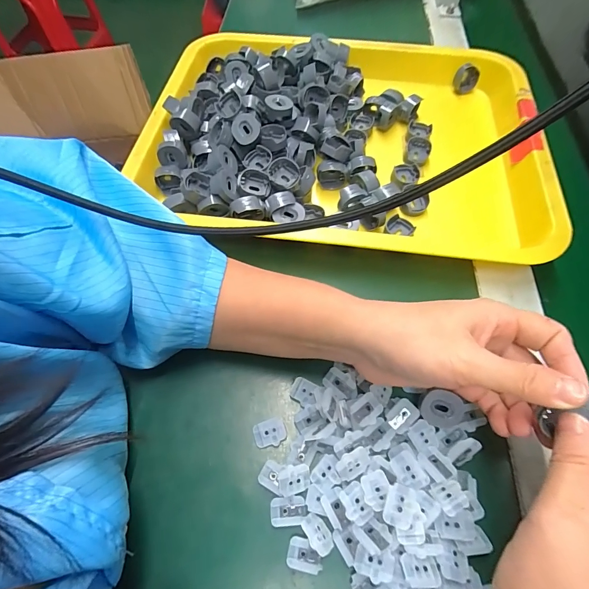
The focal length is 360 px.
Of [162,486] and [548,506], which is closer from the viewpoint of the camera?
[548,506]

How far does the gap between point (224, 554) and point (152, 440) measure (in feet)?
0.279

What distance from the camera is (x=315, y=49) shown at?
0.392 metres

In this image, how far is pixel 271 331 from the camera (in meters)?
0.225

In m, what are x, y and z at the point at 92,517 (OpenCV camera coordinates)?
(-0.091, 0.100, 0.160)

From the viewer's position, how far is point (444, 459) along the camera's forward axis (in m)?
0.224

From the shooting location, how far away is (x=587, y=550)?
133 mm

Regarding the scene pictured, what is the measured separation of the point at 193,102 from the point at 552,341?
0.350m

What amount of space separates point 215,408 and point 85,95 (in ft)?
3.293

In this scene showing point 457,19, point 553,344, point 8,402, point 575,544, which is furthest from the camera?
point 457,19

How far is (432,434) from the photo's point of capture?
0.234 m

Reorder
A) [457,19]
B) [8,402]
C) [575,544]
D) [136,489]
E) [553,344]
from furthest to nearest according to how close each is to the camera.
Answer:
1. [457,19]
2. [136,489]
3. [553,344]
4. [8,402]
5. [575,544]

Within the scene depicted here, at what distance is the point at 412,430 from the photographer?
23.4 centimetres

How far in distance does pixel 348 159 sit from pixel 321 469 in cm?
26.8

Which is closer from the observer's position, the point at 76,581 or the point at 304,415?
the point at 76,581

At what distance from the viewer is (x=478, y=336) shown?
0.195m

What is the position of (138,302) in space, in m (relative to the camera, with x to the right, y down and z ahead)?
(-0.098, 0.005, 0.225)

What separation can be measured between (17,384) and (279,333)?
13.5 cm

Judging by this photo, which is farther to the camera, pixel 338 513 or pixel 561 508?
pixel 338 513

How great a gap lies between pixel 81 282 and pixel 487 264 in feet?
1.015

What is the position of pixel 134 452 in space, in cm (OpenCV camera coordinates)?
(-10.7, 10.6, 23.9)

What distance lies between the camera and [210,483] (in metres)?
0.233

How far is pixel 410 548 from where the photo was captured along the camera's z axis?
0.651 feet
